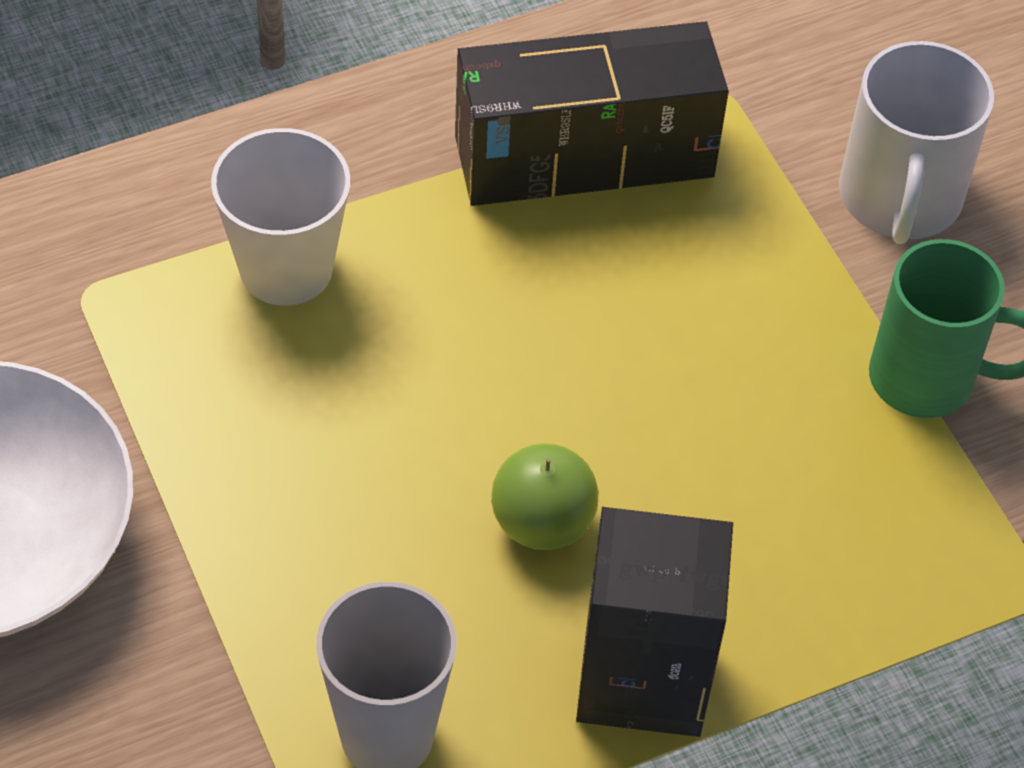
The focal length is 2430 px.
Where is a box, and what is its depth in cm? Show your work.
Location: (589, 112)
Endpoints: (455, 128), (727, 97)
Span in the image = sqrt((727 - 455)**2 + (128 - 97)**2) = 274 px
Actual span ~ 18.2 cm
Depth = focal length * actual span / span in the image = 2430 * 18.2 / 274 = 161.4 cm
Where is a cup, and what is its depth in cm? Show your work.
Location: (282, 199)
Endpoints: (263, 130), (318, 294)
Span in the image = sqrt((318 - 263)**2 + (294 - 130)**2) = 173 px
Actual span ~ 11.1 cm
Depth = focal length * actual span / span in the image = 2430 * 11.1 / 173 = 155.9 cm
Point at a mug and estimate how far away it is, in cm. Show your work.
Location: (907, 165)
Endpoints: (884, 235), (941, 44)
Span in the image = sqrt((941 - 884)**2 + (235 - 44)**2) = 199 px
Actual span ~ 13.0 cm
Depth = focal length * actual span / span in the image = 2430 * 13.0 / 199 = 158.7 cm
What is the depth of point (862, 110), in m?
1.566
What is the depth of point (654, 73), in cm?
157.5
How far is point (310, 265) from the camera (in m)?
1.529
